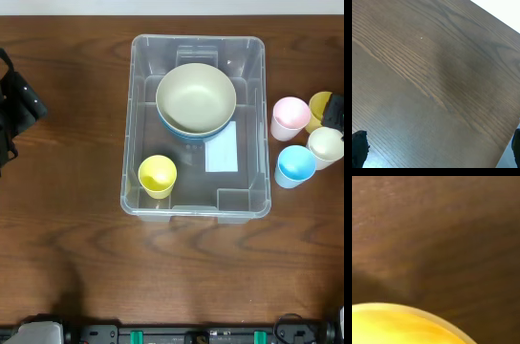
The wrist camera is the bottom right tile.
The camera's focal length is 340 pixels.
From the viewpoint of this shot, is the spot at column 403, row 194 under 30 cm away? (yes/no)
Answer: yes
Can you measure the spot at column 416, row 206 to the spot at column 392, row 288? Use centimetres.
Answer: Somewhere around 4.7 cm.
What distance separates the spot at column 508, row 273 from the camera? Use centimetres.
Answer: Around 16.7 cm.
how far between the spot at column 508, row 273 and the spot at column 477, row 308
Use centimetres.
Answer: Roughly 2.4 cm.
